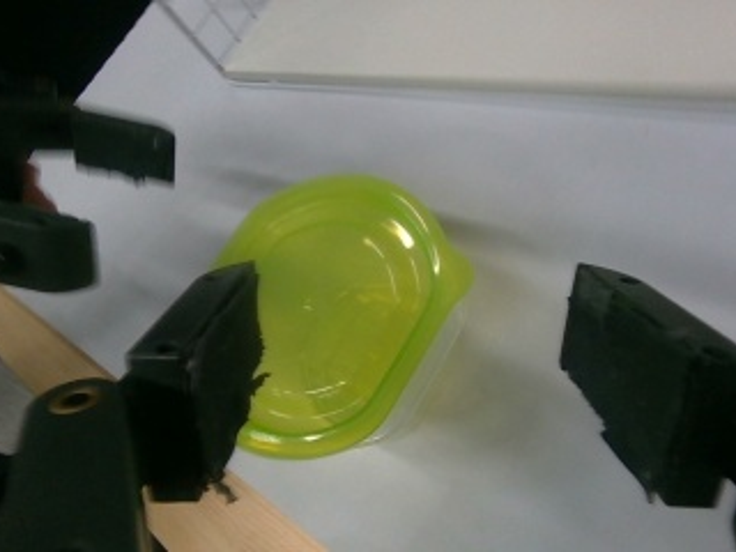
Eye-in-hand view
- range to the spot at (60, 330): 13.5 inches
- range the spot at (484, 353) to the spot at (86, 240): 5.8 inches
- the spot at (550, 244) depth estimate: 8.3 inches
- the spot at (279, 47) depth value: 13.8 inches
- range to the spot at (484, 353): 8.0 inches
- the spot at (210, 366) camera range: 3.0 inches
- depth to the spot at (261, 284): 7.7 inches
- the spot at (86, 240) depth: 5.6 inches
